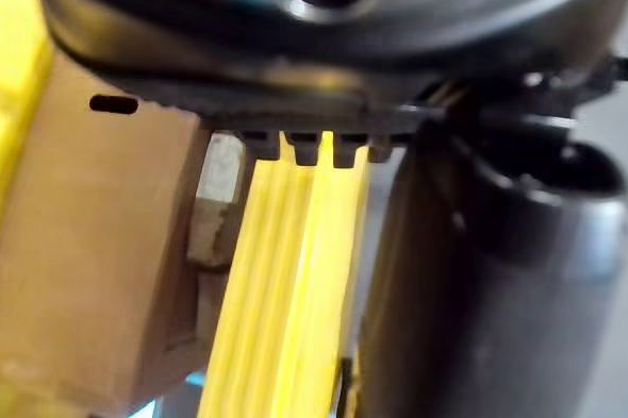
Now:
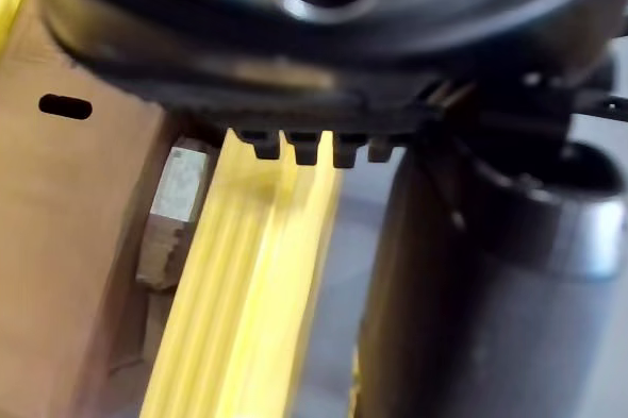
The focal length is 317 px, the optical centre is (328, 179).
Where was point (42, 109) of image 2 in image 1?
[92, 107]
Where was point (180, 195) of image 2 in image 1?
[223, 178]
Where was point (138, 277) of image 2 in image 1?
[189, 256]
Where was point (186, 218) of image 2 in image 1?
[230, 199]
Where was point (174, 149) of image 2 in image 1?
[214, 136]
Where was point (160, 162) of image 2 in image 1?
[202, 147]
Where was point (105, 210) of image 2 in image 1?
[155, 195]
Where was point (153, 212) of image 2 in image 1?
[199, 195]
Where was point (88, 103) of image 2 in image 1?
[134, 98]
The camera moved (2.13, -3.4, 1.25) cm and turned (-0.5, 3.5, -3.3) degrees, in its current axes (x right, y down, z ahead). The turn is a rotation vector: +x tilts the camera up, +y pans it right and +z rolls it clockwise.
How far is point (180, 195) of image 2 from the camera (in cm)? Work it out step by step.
Match in image 1: (223, 178)
Lens distortion: small
Corrected for the turn = (223, 178) rotated by (0.5, -3.5, 3.3) degrees = (201, 168)
Disparity in y = 168 − 195 = -27 px
Pixels from centre = 168 − 179 = -11 px
Depth = (focal length × move down − pixels from centre × move ahead) ÷ disparity = (317 × (-3.4) − (-11) × 1.25) ÷ (-27) = (-1077.8 − (-13.75)) ÷ (-27) = -1064.05 ÷ (-27) = 39.4 cm
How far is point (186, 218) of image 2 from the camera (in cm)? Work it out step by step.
Match in image 1: (230, 199)
Lens distortion: small
Corrected for the turn = (230, 199) rotated by (0.5, -3.5, 3.3) degrees = (207, 190)
Disparity in y = 190 − 218 = -28 px
Pixels from centre = 190 − 179 = 11 px
Depth = (focal length × move down − pixels from centre × move ahead) ÷ disparity = (317 × (-3.4) − 11 × 1.25) ÷ (-28) = (-1077.8 − 13.75) ÷ (-28) = -1091.55 ÷ (-28) = 39.0 cm
